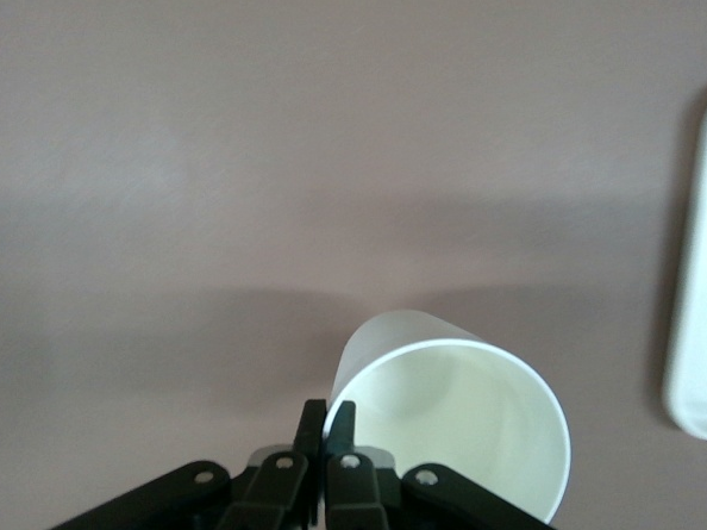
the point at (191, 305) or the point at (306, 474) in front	The point at (306, 474)
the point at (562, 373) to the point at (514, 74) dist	181 millimeters
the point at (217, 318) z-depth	269 millimeters
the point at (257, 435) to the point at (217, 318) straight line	77 millimeters
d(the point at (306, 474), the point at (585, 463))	254 millimeters
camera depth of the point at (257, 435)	281 millimeters
